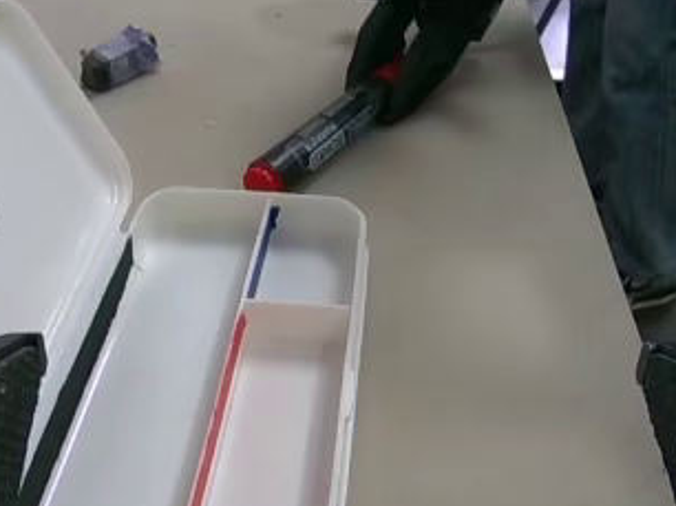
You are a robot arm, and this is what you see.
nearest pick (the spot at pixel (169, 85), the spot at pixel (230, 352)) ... the spot at pixel (230, 352)
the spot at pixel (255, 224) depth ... 13.2 inches
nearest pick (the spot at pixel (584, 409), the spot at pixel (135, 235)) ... the spot at pixel (584, 409)
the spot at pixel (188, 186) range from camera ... 14.2 inches
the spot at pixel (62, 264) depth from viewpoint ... 10.6 inches
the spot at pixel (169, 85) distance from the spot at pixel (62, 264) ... 7.1 inches
